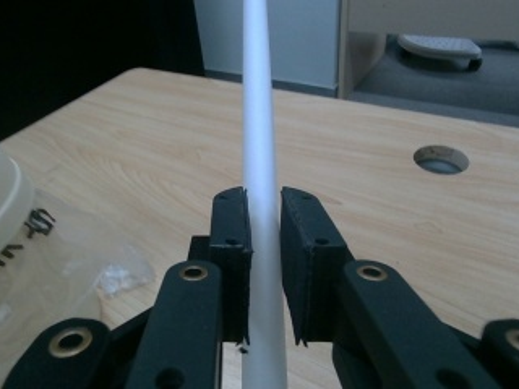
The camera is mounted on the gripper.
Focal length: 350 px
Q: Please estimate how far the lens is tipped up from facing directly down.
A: Around 49 deg
